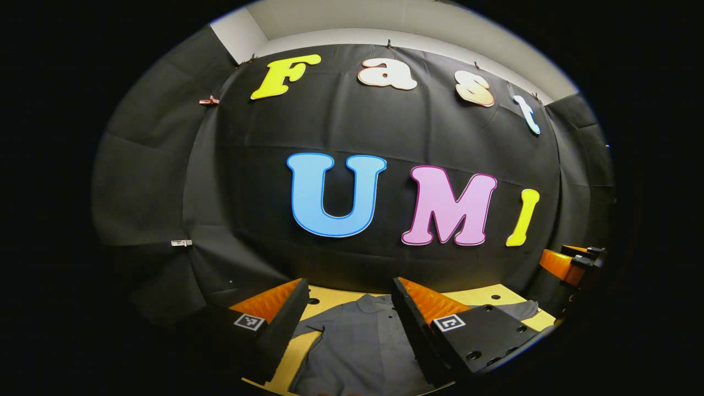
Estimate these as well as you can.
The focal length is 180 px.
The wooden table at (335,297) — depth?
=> 627 mm
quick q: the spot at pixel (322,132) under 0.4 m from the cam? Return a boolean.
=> false
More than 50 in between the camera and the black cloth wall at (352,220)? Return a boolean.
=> false
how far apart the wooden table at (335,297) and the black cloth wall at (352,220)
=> 383 mm
